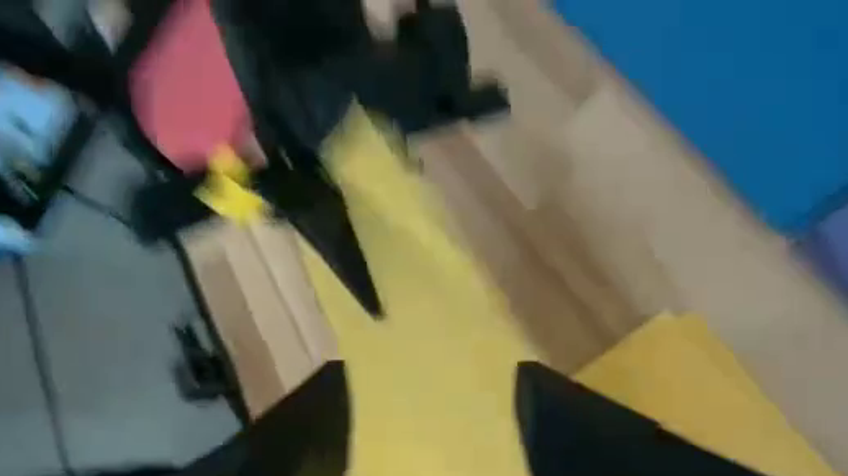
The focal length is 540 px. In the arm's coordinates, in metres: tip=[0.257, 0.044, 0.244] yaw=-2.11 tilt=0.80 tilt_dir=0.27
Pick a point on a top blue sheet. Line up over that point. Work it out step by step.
Top blue sheet: at (776, 79)
Where the gripper would land: (672, 383)
Gap right in the image ≈ 0.065 m
Gap up in the image ≈ 0.167 m
Image right, in the arm's axes = (cos(yaw), sin(yaw)) = (cos(-2.11), sin(-2.11)) = (-0.513, -0.858)
Image up, in the arm's axes = (-sin(yaw), cos(yaw)) = (0.858, -0.513)
Move = gap right · image right + gap up · image up = 0.065 · (-0.513, -0.858) + 0.167 · (0.858, -0.513) = (0.110, -0.141) m
Goal = tip + move = (0.257, 0.044) + (0.110, -0.141) = (0.367, -0.097) m
Length of the move = √(0.110² + (-0.141)²) = 0.179 m
Lined up to begin with (within 0.02 m)? 0.179 ≥ 0.02, so no
